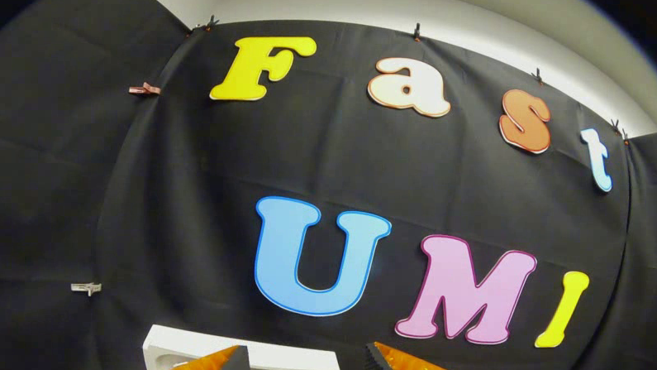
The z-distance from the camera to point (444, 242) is 22.5 inches.
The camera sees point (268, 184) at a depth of 25.5 inches.
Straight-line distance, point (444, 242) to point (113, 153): 38.8 inches.
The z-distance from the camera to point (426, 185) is 24.6 inches.
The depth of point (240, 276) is 23.6 inches.
